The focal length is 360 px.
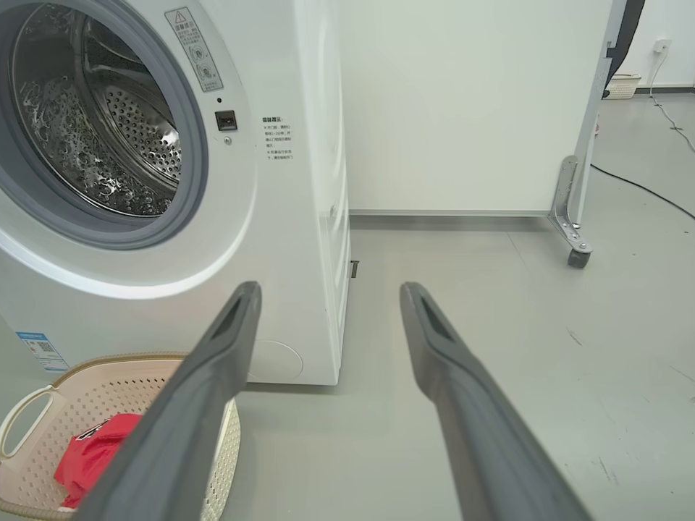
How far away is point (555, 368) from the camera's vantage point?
65.9cm

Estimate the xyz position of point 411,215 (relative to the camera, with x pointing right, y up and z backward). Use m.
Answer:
(0.187, 0.131, -1.072)

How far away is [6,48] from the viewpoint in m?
0.384

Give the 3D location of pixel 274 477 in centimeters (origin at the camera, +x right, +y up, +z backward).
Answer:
(-10.5, -31.0, -49.6)

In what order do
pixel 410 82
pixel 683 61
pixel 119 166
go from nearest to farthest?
pixel 119 166 → pixel 410 82 → pixel 683 61

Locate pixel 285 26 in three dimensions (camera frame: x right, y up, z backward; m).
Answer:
(-0.055, 0.209, -0.309)

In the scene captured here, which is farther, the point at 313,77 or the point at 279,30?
the point at 313,77

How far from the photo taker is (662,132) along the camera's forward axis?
5.782 feet

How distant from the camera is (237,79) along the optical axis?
1.134 ft

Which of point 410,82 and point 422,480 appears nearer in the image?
point 422,480

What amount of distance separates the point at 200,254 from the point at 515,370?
570 mm

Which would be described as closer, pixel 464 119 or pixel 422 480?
pixel 422 480

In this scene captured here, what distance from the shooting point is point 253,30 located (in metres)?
0.311

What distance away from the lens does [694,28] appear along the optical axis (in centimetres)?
237.4

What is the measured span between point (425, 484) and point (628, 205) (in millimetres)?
1148

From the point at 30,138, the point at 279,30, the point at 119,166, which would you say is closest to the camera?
the point at 279,30

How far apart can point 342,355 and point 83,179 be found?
59.2 centimetres

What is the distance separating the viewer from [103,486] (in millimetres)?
49

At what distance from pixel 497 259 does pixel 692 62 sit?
9.361ft

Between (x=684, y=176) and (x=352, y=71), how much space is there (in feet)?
4.277

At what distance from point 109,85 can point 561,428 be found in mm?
1010

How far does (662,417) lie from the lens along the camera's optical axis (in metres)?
0.567

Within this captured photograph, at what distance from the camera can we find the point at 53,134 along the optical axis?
0.578 metres
